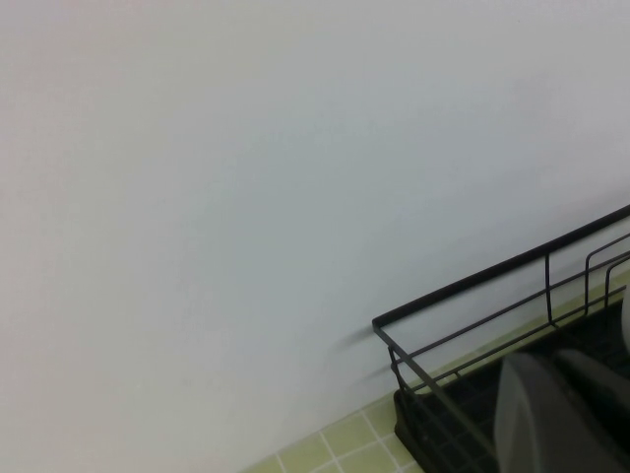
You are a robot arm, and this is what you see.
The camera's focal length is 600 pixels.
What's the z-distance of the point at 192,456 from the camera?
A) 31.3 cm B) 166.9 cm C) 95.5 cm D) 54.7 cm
D
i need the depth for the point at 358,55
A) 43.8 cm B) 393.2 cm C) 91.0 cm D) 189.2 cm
A
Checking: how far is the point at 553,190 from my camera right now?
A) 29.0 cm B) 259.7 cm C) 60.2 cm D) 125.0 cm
C
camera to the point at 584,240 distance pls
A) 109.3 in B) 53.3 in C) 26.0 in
C
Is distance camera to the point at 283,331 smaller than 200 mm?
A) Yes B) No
B
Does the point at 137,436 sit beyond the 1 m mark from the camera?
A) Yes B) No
B
